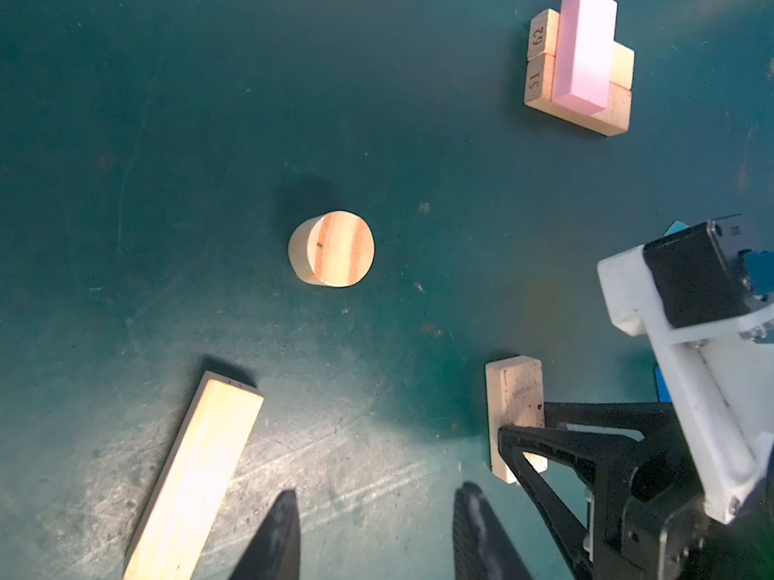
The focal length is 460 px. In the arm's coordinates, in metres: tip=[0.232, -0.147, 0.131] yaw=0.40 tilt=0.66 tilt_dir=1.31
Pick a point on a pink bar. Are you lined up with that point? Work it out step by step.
Pink bar: at (586, 28)
Going straight down, the gripper lands at: (253, 370)
Gap right in the picture ~ 0.174 m
Gap up in the picture ~ 0.166 m
Picture right, in the arm's axes = (cos(yaw), sin(yaw)) = (cos(0.40), sin(0.40)) = (0.921, 0.389)
Picture up, in the arm's axes = (-sin(yaw), cos(yaw)) = (-0.389, 0.921)
Move = gap right * picture right + gap up * picture up = 0.174 * (0.921, 0.389) + 0.166 * (-0.389, 0.921) = (0.096, 0.221) m
New position = tip + move = (0.232, -0.147) + (0.096, 0.221) = (0.328, 0.074) m
Length of the move = sqrt(0.096**2 + 0.221**2) = 0.241 m
Lined up (within 0.02 m)? 0.241 >= 0.02, so no
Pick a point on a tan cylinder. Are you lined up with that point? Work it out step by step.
Tan cylinder: at (332, 244)
Going straight down, the gripper lands at: (253, 370)
Gap right in the picture ~ 0.026 m
Gap up in the picture ~ 0.052 m
Picture right, in the arm's axes = (cos(yaw), sin(yaw)) = (cos(0.40), sin(0.40)) = (0.921, 0.389)
Picture up, in the arm's axes = (-sin(yaw), cos(yaw)) = (-0.389, 0.921)
Move = gap right * picture right + gap up * picture up = 0.026 * (0.921, 0.389) + 0.052 * (-0.389, 0.921) = (0.004, 0.058) m
New position = tip + move = (0.232, -0.147) + (0.004, 0.058) = (0.236, -0.089) m
Length of the move = sqrt(0.004**2 + 0.058**2) = 0.058 m
Lined up (within 0.02 m)? 0.058 >= 0.02, so no
